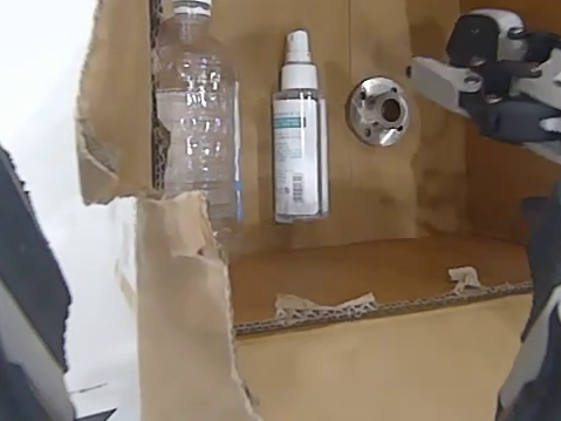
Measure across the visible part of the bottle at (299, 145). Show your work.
Physical size ≈ 13.8 cm
Edge pixels: (297, 30), (301, 219)
Apparent size = √((301 - 297)² + (219 - 30)²) = 189 px
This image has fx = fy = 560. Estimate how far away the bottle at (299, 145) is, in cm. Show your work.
Distance = focal length × physical size / apparent size = 560 × 13.8 / 189 = 40.9 cm
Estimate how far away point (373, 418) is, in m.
0.257
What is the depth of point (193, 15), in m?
0.370
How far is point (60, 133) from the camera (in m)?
0.376
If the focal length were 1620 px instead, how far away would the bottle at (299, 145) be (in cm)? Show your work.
Distance = focal length × physical size / apparent size = 1620 × 13.8 / 189 = 118.3 cm
